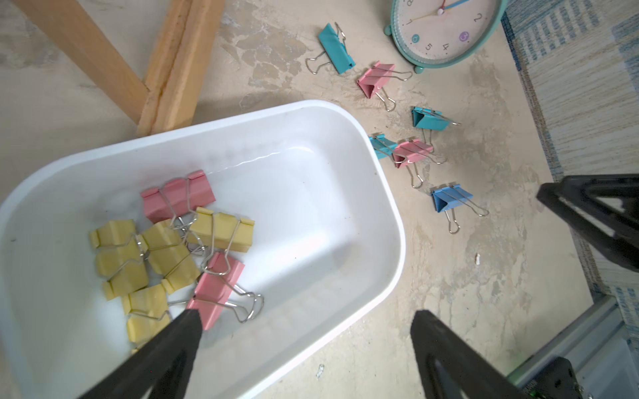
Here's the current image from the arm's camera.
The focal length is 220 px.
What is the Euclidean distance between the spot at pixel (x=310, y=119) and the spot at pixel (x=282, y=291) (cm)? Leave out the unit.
14.9

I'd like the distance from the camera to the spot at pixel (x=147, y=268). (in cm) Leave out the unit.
17.8

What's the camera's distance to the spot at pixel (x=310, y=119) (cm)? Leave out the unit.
19.7

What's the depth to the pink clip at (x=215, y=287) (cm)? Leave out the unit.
17.7

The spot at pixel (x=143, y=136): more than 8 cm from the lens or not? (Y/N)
Y.

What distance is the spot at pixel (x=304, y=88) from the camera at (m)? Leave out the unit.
0.256

